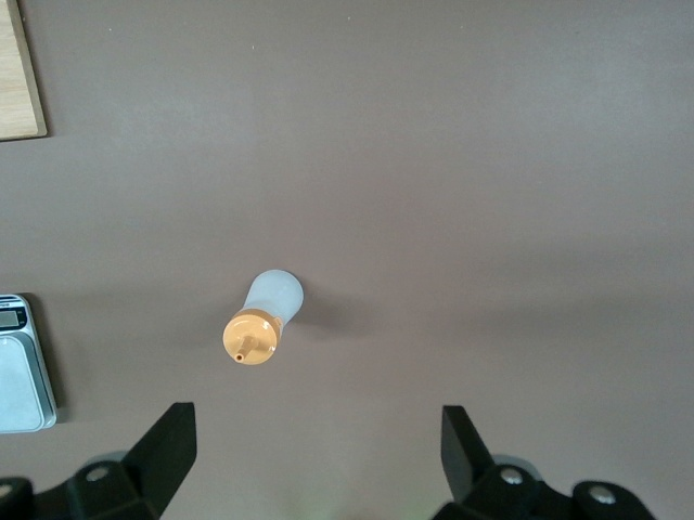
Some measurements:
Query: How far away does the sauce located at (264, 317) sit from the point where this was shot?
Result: Approximately 16.0 inches
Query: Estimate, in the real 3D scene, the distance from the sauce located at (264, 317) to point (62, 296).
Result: Approximately 14.3 inches
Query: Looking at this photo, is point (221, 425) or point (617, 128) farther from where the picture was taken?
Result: Point (221, 425)
